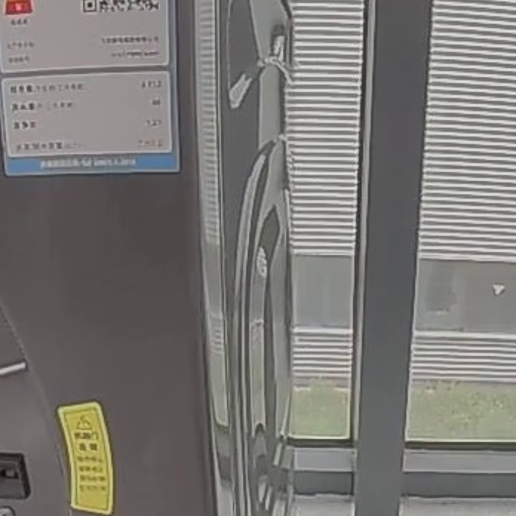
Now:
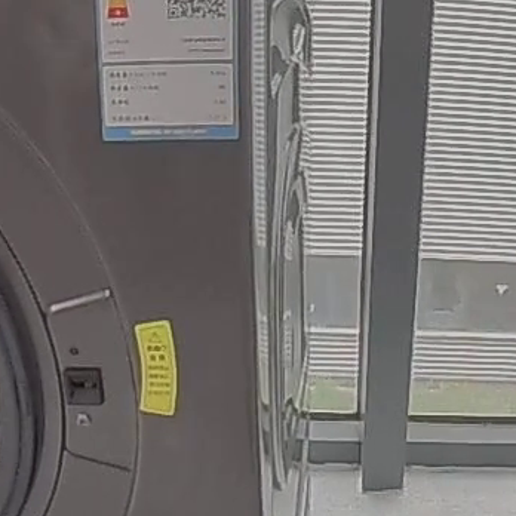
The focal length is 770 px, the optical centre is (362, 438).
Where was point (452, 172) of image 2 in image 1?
[453, 168]
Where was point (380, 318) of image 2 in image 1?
[374, 332]
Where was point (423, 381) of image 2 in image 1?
[419, 390]
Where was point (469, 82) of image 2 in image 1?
[468, 75]
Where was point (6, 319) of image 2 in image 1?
out of view
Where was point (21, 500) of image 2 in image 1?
out of view
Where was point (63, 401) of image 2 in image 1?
out of view
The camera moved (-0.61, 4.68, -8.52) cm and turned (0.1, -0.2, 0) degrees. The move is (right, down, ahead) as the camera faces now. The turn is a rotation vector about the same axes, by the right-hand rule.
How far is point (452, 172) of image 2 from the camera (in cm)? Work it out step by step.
Same point in image 1: (453, 168)
Lens distortion: too large to triangulate
Depth by eye ≈ 113.4 cm
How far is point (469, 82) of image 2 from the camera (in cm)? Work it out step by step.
Same point in image 1: (468, 75)
Lens distortion: too large to triangulate
Depth by eye ≈ 107.0 cm
